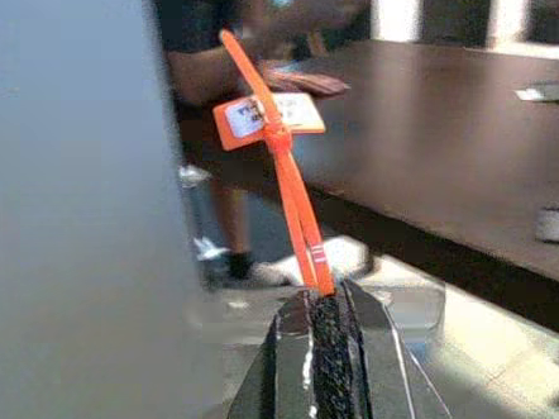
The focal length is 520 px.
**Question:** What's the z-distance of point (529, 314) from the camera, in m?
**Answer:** 0.427 m.

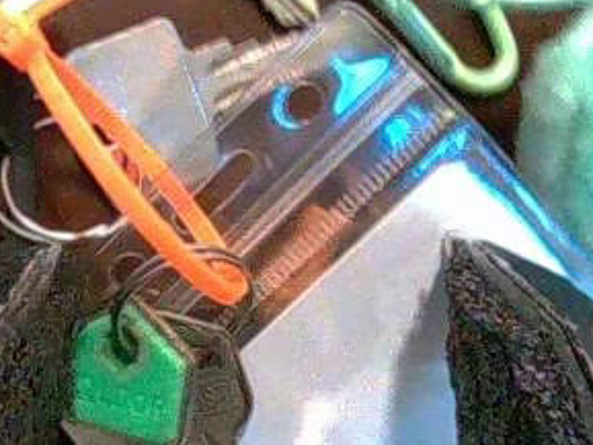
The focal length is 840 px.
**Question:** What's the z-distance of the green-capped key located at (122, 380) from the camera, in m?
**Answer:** 0.109 m.

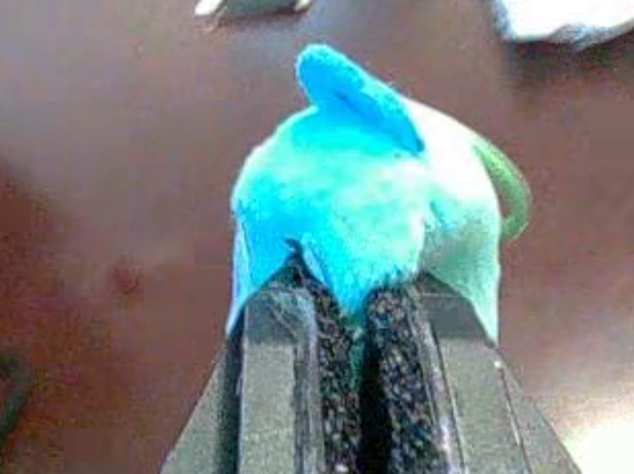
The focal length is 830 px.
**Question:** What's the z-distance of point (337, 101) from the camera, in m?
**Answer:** 0.113 m.

